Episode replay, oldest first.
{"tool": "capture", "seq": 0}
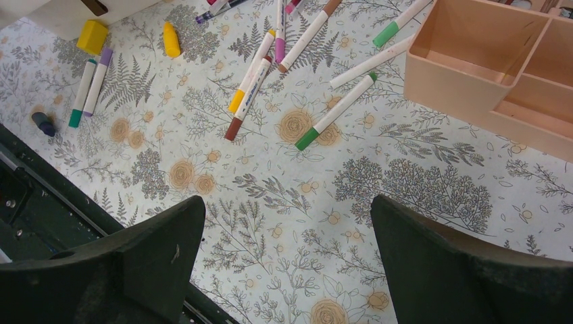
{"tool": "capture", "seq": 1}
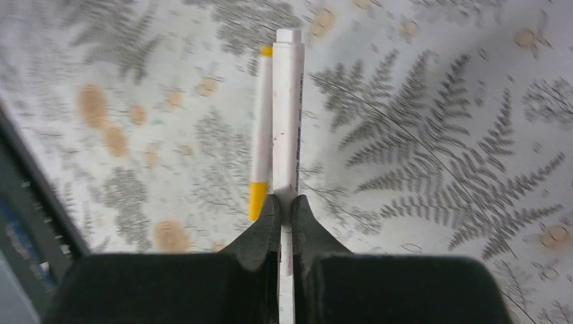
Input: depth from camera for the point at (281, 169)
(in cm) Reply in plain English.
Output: The point at (281, 169) has a depth from the camera of 13.3 centimeters.
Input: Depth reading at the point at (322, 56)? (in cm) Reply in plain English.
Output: In this image, the depth of the point at (322, 56) is roughly 18.8 centimeters.
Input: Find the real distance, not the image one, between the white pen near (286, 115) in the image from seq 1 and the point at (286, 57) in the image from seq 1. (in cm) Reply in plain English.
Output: The distance separating the white pen near (286, 115) in the image from seq 1 and the point at (286, 57) in the image from seq 1 is roughly 2.3 centimeters.
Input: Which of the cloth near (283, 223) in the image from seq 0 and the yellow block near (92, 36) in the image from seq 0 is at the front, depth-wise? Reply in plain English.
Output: The nearer to the camera, of the cloth near (283, 223) in the image from seq 0 and the yellow block near (92, 36) in the image from seq 0, is the cloth.
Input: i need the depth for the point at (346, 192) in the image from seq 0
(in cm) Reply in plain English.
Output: The image puts the point at (346, 192) in the image from seq 0 at a depth of 32.6 centimeters.
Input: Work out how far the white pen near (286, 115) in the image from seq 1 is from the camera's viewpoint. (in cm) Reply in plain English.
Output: Seen from the camera, the white pen near (286, 115) in the image from seq 1 lies at a depth of 12.3 centimeters.
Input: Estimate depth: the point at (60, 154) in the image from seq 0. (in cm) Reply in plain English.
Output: The camera sees the point at (60, 154) in the image from seq 0 at a depth of 49.1 centimeters.
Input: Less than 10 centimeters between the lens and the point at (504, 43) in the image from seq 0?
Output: nope
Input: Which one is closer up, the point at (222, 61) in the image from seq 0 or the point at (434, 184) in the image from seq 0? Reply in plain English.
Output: Of the point at (222, 61) in the image from seq 0 and the point at (434, 184) in the image from seq 0, the shallower in depth is the point at (434, 184) in the image from seq 0.
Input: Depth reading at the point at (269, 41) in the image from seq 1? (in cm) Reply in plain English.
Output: The camera sees the point at (269, 41) in the image from seq 1 at a depth of 19.9 centimeters.
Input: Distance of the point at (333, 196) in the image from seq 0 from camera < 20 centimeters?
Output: nope
